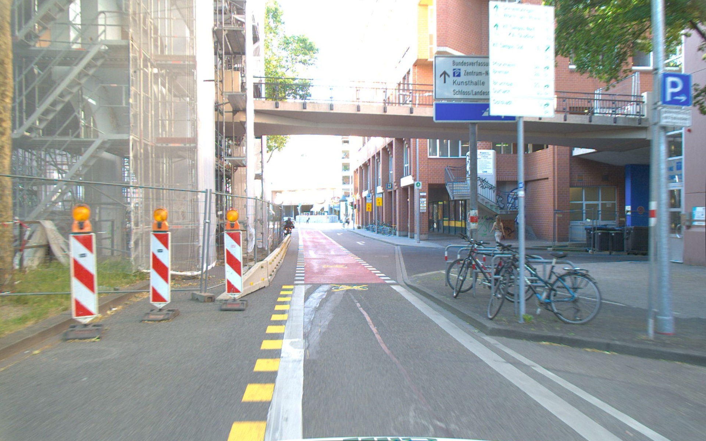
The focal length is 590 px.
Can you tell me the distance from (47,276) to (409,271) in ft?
33.1

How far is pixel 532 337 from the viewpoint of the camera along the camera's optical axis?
7.76 meters

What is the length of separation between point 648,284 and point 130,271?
1150cm

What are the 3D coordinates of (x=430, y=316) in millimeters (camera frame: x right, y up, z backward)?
(1154, -1541, -9607)

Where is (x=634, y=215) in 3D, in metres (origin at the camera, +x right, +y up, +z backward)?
(15.20, 0.06, -32.71)

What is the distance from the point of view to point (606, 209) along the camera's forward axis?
3462cm

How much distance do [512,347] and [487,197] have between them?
29.5m

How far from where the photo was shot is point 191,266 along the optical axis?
59.2 ft

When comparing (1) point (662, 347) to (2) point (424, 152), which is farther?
(2) point (424, 152)

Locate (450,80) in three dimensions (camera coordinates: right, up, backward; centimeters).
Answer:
(236, 334, -1523)

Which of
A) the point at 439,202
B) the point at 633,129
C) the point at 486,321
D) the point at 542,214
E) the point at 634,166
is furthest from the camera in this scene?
the point at 439,202

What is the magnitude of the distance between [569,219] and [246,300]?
27.0 meters

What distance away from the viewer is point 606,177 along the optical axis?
1350 inches

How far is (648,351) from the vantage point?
6910mm

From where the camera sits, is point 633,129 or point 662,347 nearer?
point 662,347

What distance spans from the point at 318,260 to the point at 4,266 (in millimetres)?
14008

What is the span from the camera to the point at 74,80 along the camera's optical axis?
15.8 metres

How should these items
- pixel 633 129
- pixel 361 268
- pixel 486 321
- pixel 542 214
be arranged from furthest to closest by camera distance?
1. pixel 542 214
2. pixel 633 129
3. pixel 361 268
4. pixel 486 321

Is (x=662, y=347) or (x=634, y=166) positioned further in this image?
(x=634, y=166)

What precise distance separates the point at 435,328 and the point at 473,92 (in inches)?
327

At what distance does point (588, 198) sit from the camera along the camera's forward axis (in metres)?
33.9

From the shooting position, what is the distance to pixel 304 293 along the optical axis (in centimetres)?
1234

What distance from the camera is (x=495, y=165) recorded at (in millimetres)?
36178
